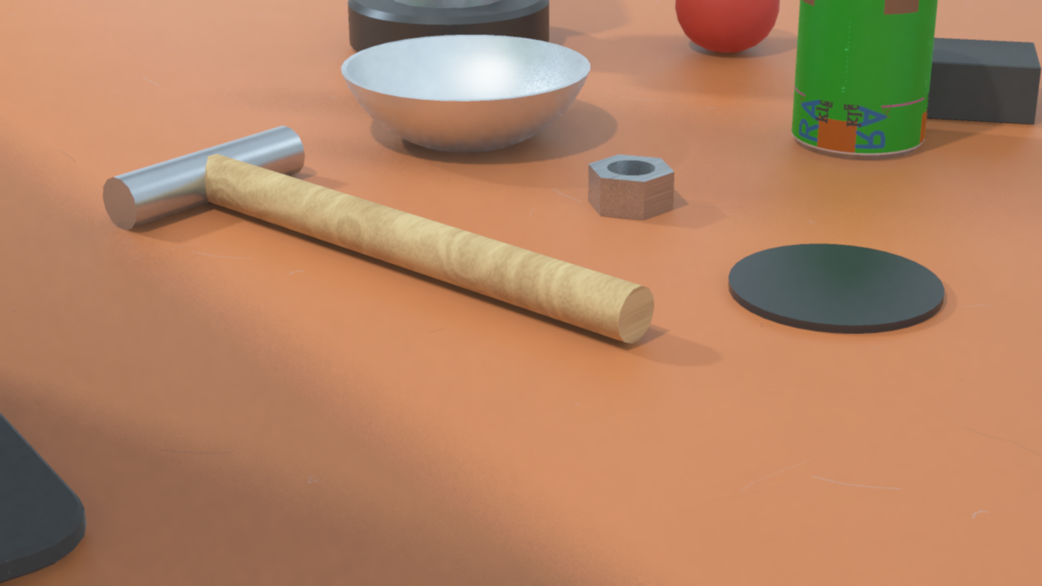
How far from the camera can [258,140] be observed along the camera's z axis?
2.858 ft

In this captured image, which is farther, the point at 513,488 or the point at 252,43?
the point at 252,43

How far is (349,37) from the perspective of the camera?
114.1cm

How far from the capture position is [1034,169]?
0.904m

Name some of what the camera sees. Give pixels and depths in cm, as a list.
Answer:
- nut [630,187]: 82.8 cm
- hammer [375,231]: 76.7 cm

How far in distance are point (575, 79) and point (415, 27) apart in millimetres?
195

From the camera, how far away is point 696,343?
0.698 metres

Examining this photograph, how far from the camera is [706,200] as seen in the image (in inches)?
33.86

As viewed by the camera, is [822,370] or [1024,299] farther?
[1024,299]

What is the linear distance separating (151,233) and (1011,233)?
1.376 feet

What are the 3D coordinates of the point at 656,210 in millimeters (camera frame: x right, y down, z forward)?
(68, -41, 838)

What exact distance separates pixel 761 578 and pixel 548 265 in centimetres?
21.6

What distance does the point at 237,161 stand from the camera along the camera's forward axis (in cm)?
83.9

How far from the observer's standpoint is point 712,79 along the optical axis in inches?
42.08

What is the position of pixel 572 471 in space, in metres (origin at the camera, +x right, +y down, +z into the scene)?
(0.018, 0.064, 0.598)

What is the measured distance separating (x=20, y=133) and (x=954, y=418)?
0.579 meters

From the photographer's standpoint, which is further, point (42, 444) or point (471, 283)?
point (471, 283)

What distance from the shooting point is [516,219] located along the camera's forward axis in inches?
32.89
